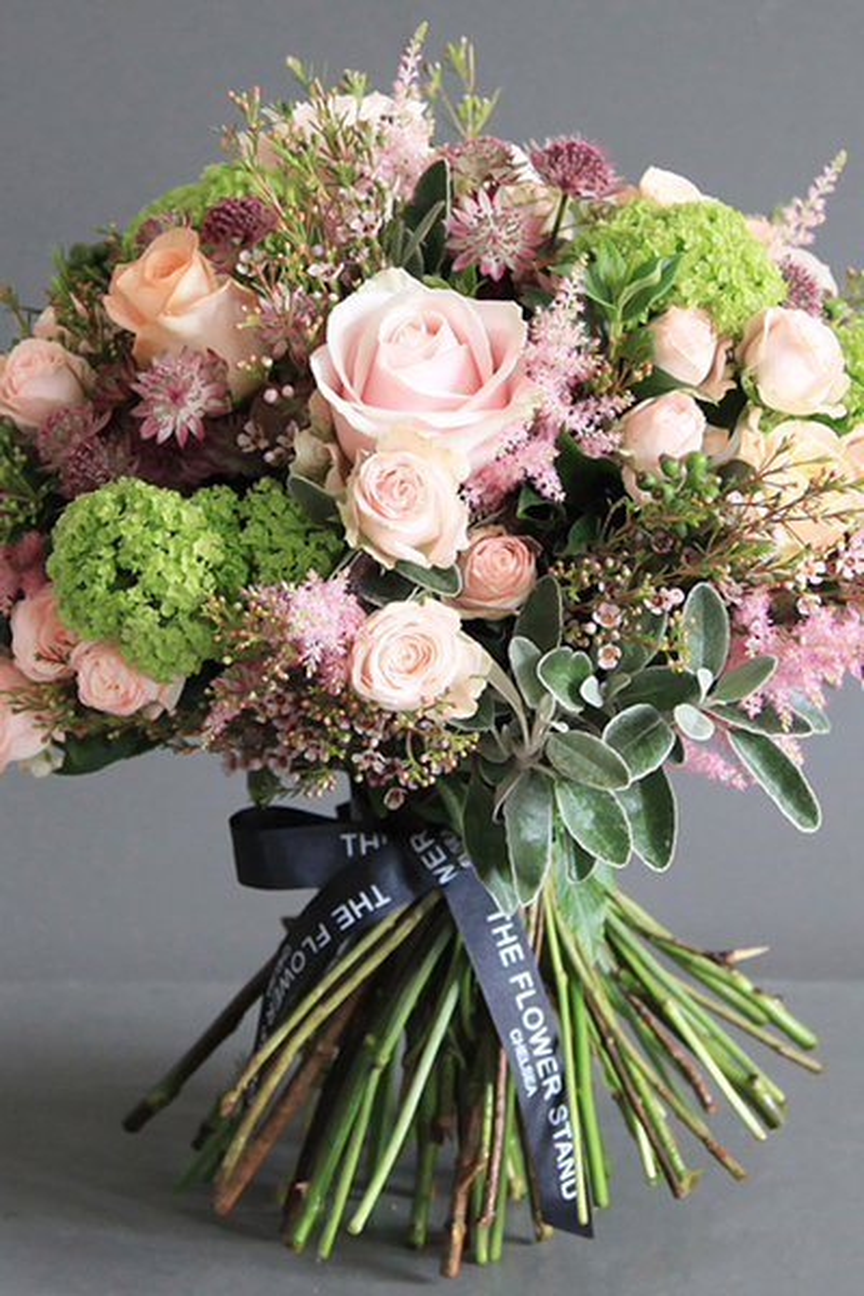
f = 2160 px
Q1. Which one's nearer, the navy blue ribbon or the peach rose at pixel (424, 366)?
A1. In the depth comparison of the navy blue ribbon and the peach rose at pixel (424, 366), the closer one is the peach rose.

Q2. how wide the dried brown stem at pixel (286, 1104) is?
A2. A gripper closing on the dried brown stem at pixel (286, 1104) needs an opening of about 7 mm.

Q3. Measure longest side of the peach rose at pixel (424, 366).
A3. The actual length of the peach rose at pixel (424, 366) is close to 70 mm.

Q4. How long is the green leaf at pixel (489, 845) from one end to the other?
A4. The estimated length of the green leaf at pixel (489, 845) is 47 mm.

Q5. What does the bundle of stems measure lengthwise?
A5. Measured along its longest side, the bundle of stems is about 264 mm.

Q6. What's the distance from my viewpoint to the dried brown stem at pixel (286, 1104)?
A6. In this image, the depth of the dried brown stem at pixel (286, 1104) is roughly 806 mm.

